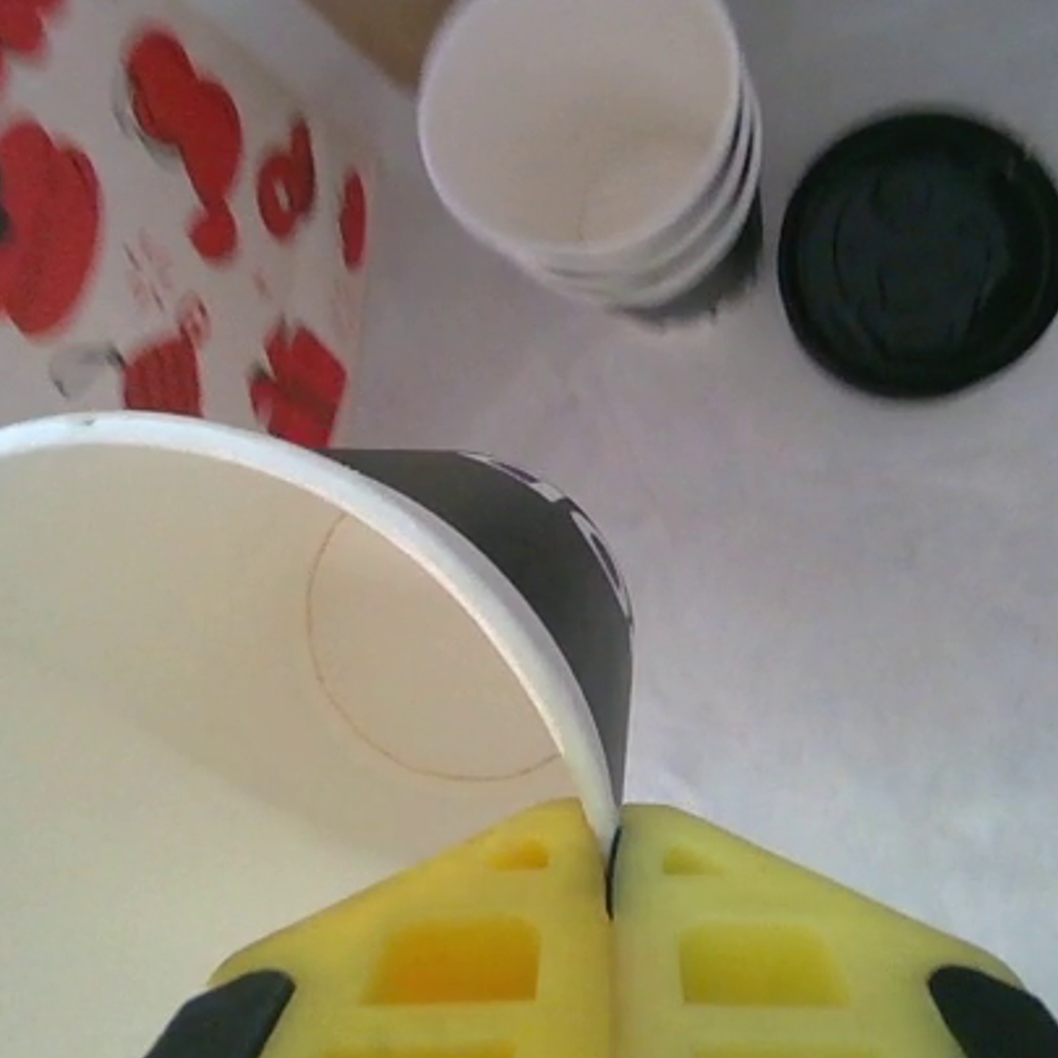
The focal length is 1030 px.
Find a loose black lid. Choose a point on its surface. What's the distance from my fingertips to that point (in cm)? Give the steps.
Where the fingertips would meet: pixel (608, 861), depth ≈ 9.3 cm
Loose black lid: pixel (926, 254), depth ≈ 34.0 cm
Ahead = object depth - fingertip depth = 34.0 - 9.3 = 24.7 cm
Right of the fingertips ≈ 10.9 cm
Down from the fingertips ≈ -10.8 cm
Total distance = √(ahead² + right² + down²) = √(24.7² + 10.9² + (-10.8)²) = 29.1 cm
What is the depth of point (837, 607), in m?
0.381
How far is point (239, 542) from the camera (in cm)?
14.0
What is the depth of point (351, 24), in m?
0.345
